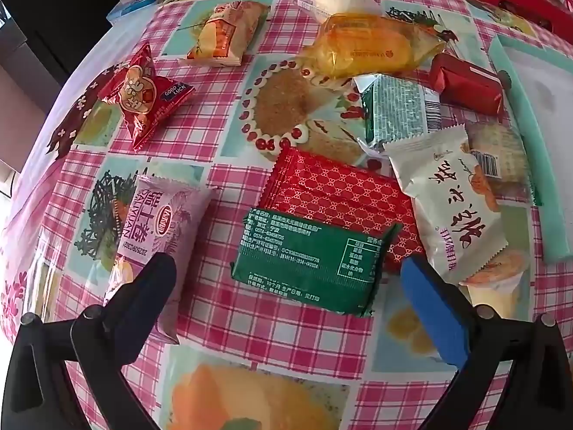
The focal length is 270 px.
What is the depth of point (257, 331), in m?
0.136
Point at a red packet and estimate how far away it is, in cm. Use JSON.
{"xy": [462, 83], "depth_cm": 16.3}
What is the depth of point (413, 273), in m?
0.095
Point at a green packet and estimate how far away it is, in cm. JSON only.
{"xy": [330, 267], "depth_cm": 12.1}
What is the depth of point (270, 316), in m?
0.139
